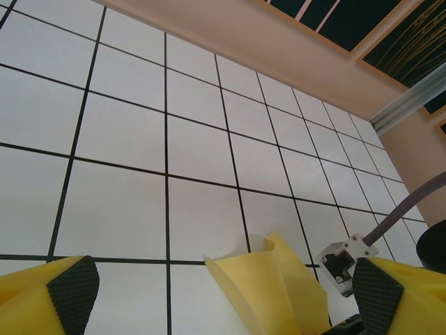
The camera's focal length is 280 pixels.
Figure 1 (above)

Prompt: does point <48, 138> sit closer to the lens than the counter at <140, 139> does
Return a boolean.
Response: True

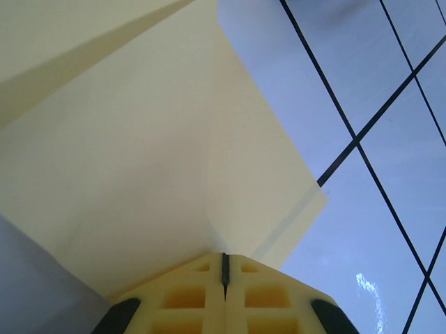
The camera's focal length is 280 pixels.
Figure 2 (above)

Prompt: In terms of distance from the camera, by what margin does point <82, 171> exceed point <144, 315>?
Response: 2.2 cm

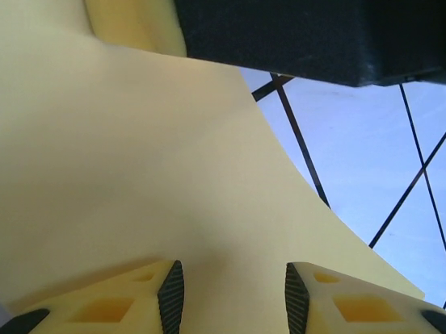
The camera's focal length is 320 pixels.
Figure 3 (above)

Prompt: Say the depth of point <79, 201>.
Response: 8.3 cm

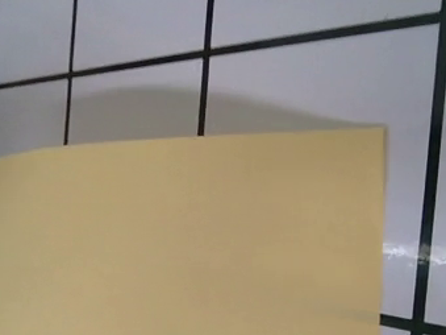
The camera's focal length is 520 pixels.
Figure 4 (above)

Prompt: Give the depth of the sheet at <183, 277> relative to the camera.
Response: 22.6 cm

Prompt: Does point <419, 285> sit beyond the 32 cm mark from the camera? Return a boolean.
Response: False

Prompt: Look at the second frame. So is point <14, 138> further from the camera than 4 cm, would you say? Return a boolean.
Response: True

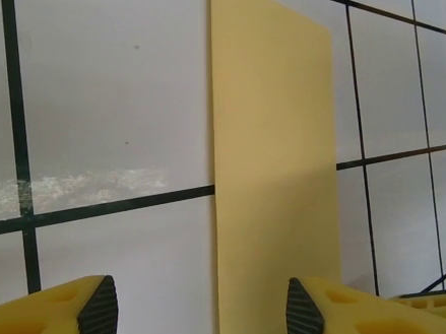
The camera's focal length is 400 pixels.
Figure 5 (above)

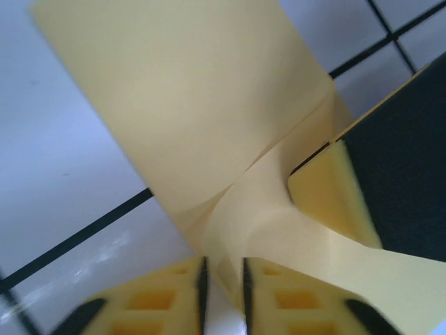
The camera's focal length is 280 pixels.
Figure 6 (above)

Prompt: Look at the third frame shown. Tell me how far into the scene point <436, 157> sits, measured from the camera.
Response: 22.0 cm

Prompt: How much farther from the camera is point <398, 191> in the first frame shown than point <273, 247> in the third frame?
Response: 49.1 cm

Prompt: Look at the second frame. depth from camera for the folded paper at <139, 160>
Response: 8.8 cm

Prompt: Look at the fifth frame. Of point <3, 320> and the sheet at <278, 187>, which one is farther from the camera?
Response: The sheet at <278, 187>

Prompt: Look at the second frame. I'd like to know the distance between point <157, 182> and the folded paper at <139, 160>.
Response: 0.9 cm

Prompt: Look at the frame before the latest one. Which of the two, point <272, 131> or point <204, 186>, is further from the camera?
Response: Point <272, 131>

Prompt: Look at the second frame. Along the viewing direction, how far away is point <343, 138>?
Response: 14.5 cm

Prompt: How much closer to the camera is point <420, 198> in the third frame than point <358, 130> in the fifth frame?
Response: 4.7 cm

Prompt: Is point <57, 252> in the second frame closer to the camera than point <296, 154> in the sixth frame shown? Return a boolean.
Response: True

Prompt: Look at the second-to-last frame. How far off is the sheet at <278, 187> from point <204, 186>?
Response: 4.7 cm

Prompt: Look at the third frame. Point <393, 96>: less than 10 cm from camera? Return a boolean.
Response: False

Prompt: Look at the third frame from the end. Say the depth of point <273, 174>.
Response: 20.7 cm

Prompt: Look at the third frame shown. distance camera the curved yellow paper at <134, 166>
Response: 9.1 cm

